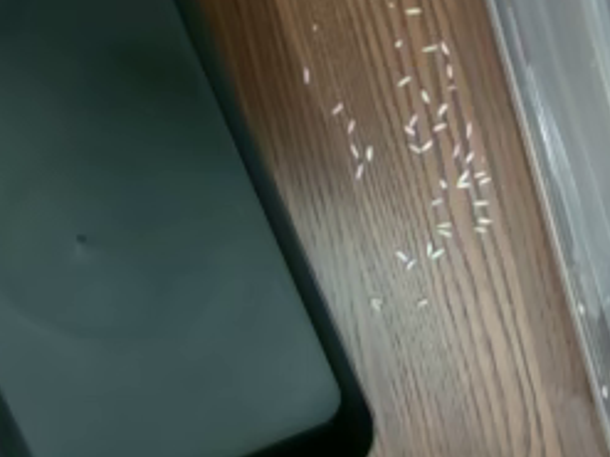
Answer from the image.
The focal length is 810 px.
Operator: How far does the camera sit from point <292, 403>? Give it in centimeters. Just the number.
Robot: 38.2
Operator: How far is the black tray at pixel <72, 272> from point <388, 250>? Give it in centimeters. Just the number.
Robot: 14.7
